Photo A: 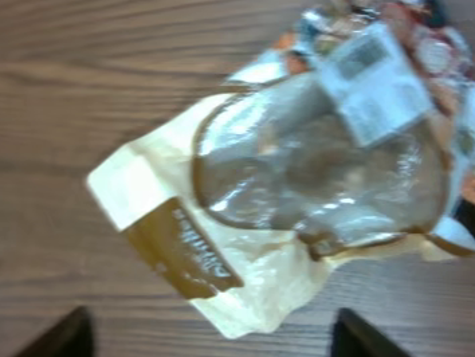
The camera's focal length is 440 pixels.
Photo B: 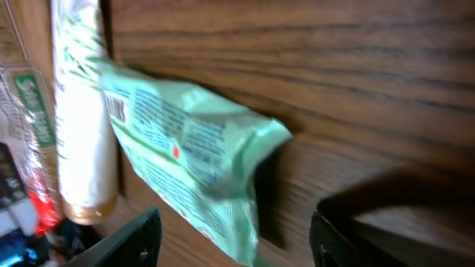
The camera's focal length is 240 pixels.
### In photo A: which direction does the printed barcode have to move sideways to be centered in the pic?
left

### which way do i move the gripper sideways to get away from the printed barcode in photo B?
right

